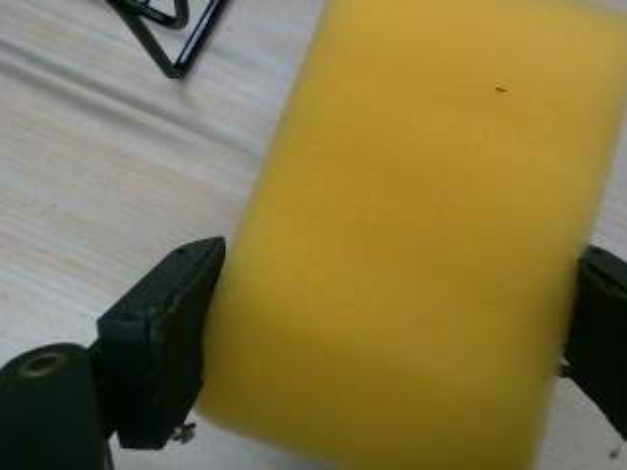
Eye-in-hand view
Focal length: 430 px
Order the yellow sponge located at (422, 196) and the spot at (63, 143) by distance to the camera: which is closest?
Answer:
yellow sponge located at (422, 196)
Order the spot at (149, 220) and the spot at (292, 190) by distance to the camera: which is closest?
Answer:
spot at (292, 190)
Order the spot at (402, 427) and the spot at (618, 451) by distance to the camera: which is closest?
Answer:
spot at (402, 427)
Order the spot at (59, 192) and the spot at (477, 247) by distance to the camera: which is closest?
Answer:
spot at (477, 247)
